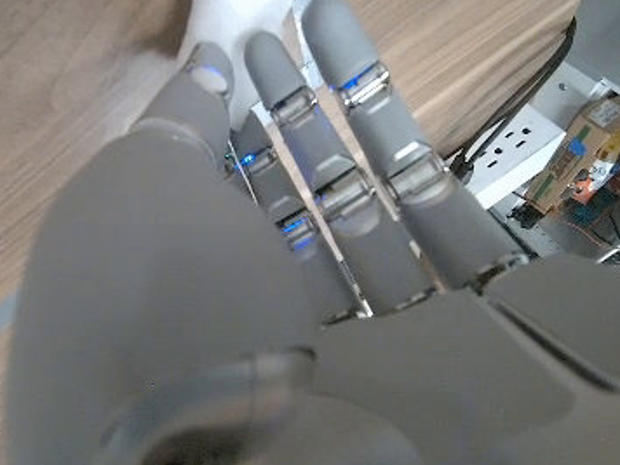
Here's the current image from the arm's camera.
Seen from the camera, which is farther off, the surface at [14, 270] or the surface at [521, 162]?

the surface at [521, 162]

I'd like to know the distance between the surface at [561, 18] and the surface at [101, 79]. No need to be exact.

approximately 0.35 metres

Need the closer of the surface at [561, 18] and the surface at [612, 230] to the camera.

the surface at [561, 18]

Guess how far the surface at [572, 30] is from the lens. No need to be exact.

approximately 0.35 metres

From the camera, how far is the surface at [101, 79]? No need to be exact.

approximately 0.14 metres

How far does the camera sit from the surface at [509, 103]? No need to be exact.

approximately 0.34 metres

